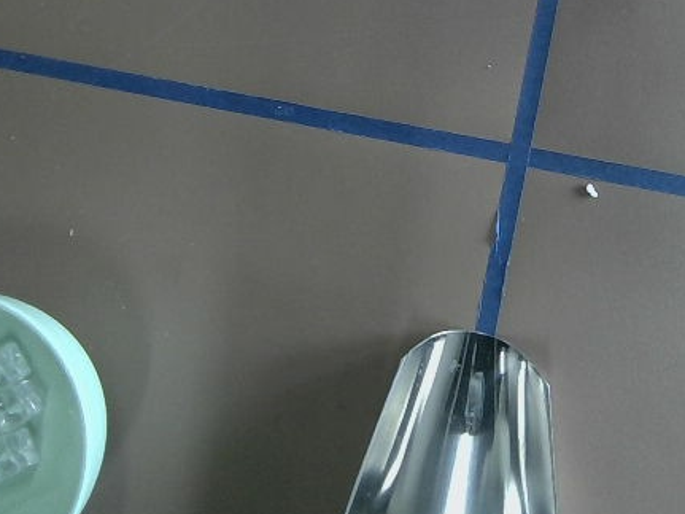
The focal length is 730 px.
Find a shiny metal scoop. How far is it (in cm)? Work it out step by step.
Pixel: (458, 459)
Edges: (374, 434), (550, 434)
Apparent size = 550 - 374 = 176 px
True size ≈ 8.3 cm
Distance = focal length · true size / apparent size = 730 · 8.3 / 176 = 34.4 cm
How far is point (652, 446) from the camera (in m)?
0.356
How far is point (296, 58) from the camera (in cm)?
37.6
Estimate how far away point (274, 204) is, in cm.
37.1
